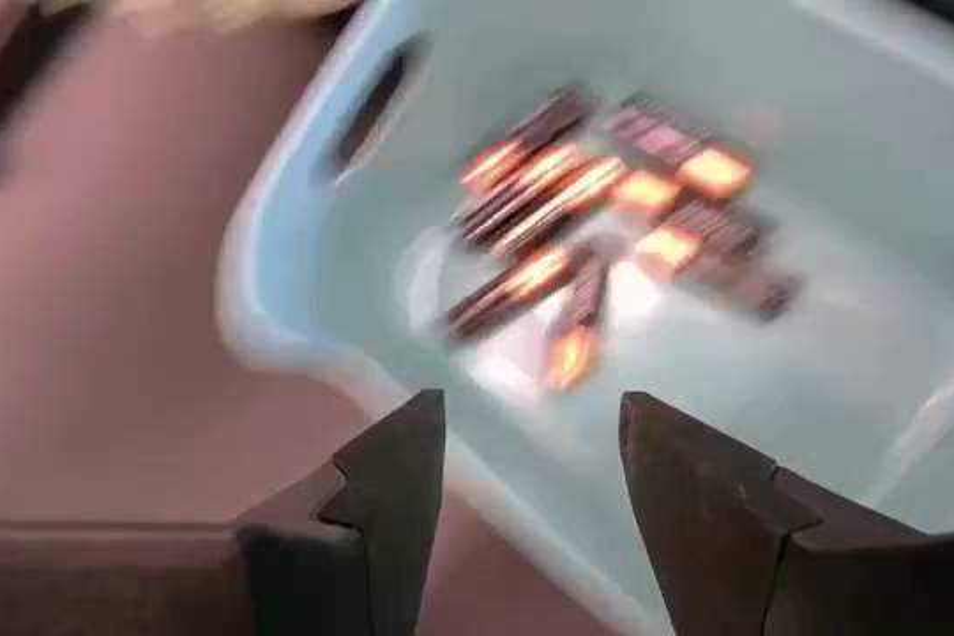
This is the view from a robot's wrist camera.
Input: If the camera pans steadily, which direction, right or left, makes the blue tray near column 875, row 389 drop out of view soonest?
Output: Left.
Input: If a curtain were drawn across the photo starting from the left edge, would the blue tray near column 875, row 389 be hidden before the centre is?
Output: No.
